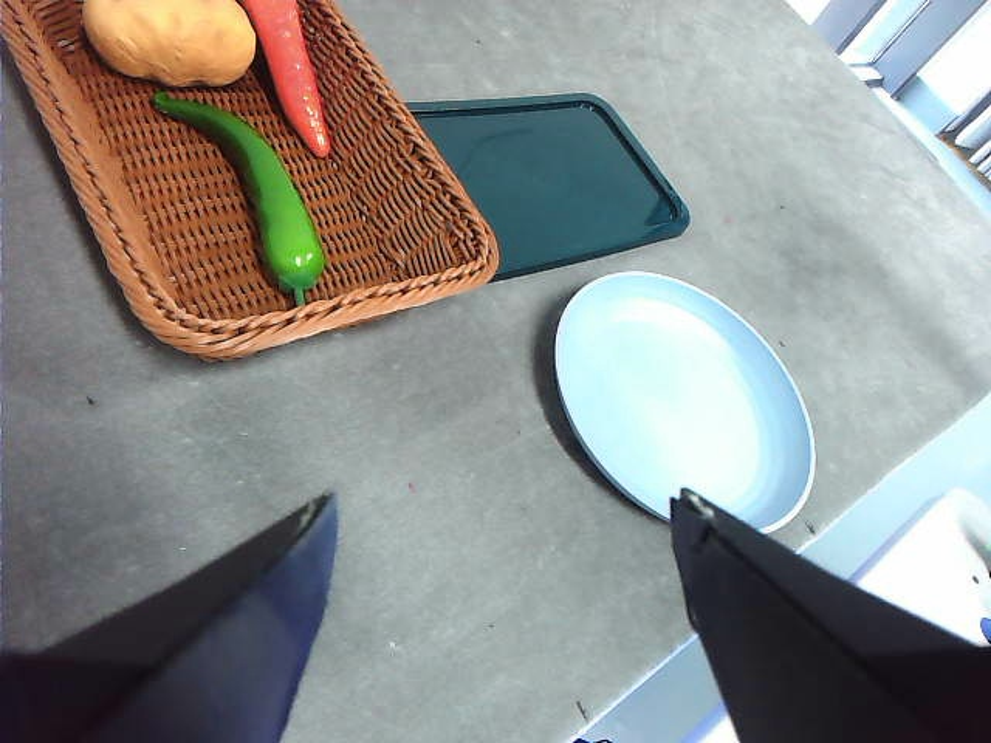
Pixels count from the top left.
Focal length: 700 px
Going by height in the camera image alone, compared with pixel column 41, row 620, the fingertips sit higher.
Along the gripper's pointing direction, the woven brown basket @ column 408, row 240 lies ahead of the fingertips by 31.9 cm.
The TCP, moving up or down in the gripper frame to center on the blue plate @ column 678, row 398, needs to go 11.7 cm down.
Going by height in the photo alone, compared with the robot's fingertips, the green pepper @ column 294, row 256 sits higher.
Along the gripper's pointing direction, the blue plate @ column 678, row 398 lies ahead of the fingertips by 33.8 cm.
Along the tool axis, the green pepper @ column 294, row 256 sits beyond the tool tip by 25.3 cm.
